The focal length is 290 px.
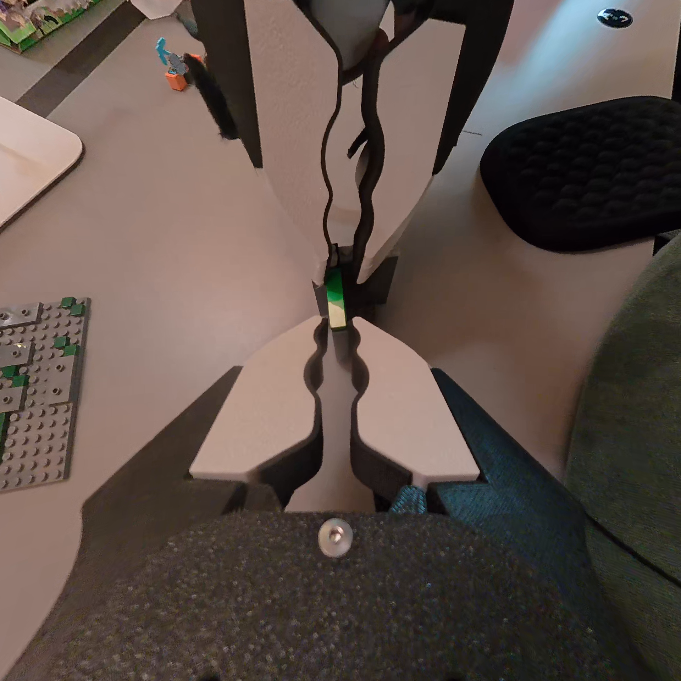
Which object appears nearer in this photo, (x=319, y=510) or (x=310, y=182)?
(x=310, y=182)

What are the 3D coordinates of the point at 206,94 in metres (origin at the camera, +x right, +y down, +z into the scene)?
(-0.047, -0.086, 0.100)

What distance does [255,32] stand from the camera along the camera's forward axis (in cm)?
8.0

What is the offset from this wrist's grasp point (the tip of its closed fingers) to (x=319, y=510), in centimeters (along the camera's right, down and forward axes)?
(-1.1, 11.1, 2.8)

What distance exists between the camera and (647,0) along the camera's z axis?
32.1 cm

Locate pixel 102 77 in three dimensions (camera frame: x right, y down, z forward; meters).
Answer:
(-0.258, -0.285, 0.310)

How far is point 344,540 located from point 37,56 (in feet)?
1.867

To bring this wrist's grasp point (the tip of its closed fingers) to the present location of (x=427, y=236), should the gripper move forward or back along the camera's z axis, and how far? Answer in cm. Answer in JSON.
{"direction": "forward", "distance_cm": 8.8}

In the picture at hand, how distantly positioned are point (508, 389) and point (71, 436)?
291 millimetres

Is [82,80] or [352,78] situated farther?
[82,80]

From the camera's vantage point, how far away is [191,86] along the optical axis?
300mm

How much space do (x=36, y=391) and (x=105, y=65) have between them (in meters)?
0.365

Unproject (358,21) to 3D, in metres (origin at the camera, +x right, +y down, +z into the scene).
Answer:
(0.006, -0.111, 0.099)

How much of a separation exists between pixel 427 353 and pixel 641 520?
0.400 feet

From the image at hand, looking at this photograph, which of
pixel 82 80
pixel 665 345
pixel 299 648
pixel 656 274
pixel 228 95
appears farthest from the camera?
pixel 82 80

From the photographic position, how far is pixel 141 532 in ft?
0.172

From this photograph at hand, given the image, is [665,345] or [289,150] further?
[665,345]

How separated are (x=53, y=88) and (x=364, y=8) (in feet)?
1.343

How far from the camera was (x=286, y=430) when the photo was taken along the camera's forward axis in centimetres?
7.2

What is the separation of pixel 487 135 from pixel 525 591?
1.101 feet

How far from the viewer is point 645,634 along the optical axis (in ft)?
0.335

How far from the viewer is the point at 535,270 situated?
218 mm

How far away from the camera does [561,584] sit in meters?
0.047

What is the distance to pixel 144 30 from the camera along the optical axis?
33.6 centimetres

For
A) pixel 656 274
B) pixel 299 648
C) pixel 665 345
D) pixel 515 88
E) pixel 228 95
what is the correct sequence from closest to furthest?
1. pixel 299 648
2. pixel 228 95
3. pixel 665 345
4. pixel 656 274
5. pixel 515 88

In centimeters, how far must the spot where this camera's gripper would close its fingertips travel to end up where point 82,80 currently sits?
42.2

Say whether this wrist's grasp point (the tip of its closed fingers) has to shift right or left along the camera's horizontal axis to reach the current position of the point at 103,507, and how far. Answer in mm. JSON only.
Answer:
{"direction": "left", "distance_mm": 45}
